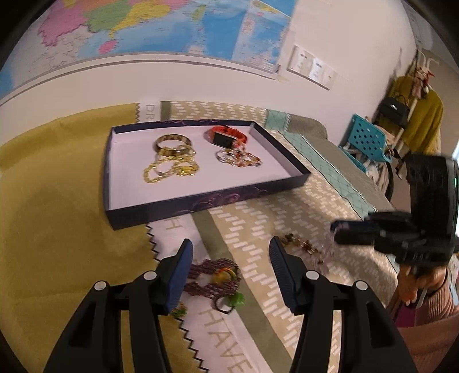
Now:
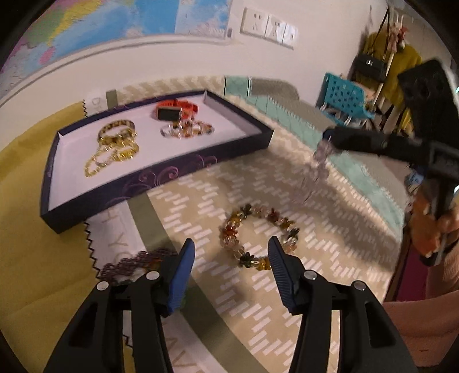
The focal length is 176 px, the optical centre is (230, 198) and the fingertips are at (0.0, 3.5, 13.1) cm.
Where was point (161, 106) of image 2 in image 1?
[216, 131]
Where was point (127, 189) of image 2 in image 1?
[194, 205]
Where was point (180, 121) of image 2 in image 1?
[232, 149]
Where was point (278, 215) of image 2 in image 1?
[311, 246]
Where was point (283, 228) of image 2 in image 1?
[312, 255]
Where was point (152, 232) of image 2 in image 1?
[214, 245]
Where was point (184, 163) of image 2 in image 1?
[243, 192]
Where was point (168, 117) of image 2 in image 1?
[221, 142]
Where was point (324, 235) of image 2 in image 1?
[340, 264]
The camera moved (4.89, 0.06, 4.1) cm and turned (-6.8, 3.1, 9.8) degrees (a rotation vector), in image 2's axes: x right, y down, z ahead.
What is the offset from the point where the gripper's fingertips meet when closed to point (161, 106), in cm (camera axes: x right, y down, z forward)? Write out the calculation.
Same point in image 1: (216, 131)
Lens distortion: too large to triangulate
Depth ≈ 23.8 cm
Right of the camera ≈ -10.8 cm
Down from the camera ≈ -14.6 cm
From the fingertips = (right, down, depth) - fingertips = (-10.8, -14.6, 23.8) - (0.0, 3.5, 13.1) = (-10.8, -18.1, 10.7) cm
Between the fingers? no
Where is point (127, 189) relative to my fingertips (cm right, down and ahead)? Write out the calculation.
Same point in image 1: (194, 205)
Lens distortion: too large to triangulate
Depth ≈ 14.5 cm
Right of the camera ≈ -9.6 cm
Down from the camera ≈ -0.8 cm
From the fingertips = (right, down, depth) - fingertips = (-9.6, -0.8, 14.5) - (0.0, 3.5, 13.1) = (-9.6, -4.3, 1.4) cm
Between the fingers? no
